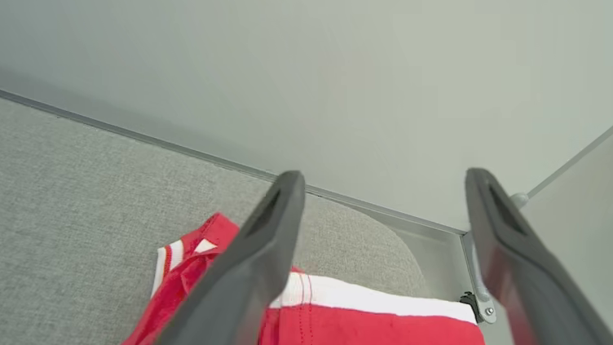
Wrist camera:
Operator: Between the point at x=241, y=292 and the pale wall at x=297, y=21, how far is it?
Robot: 50.3 centimeters
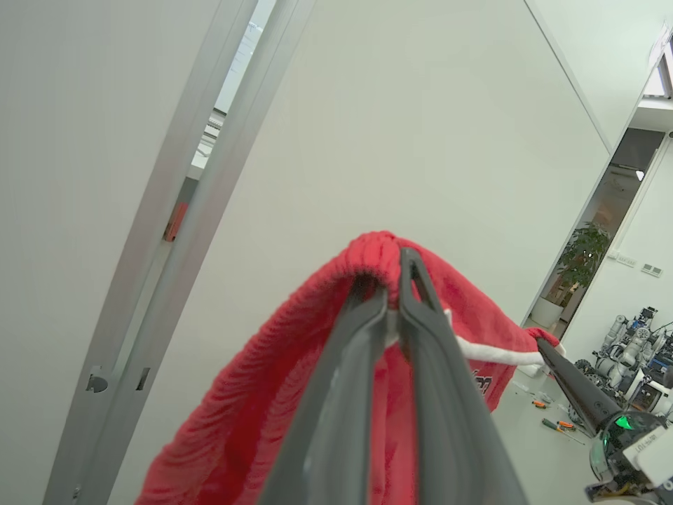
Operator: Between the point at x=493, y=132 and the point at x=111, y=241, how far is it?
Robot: 61.6 centimeters
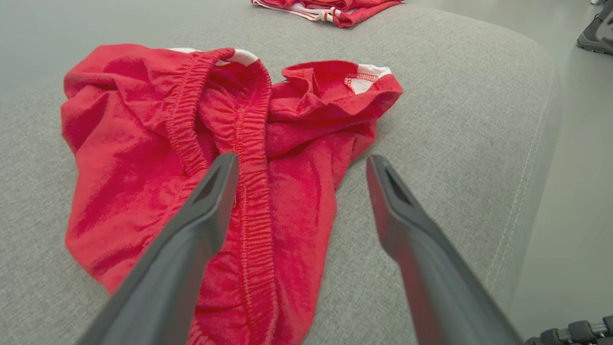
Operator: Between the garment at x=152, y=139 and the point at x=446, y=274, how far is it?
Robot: 16.2 centimeters
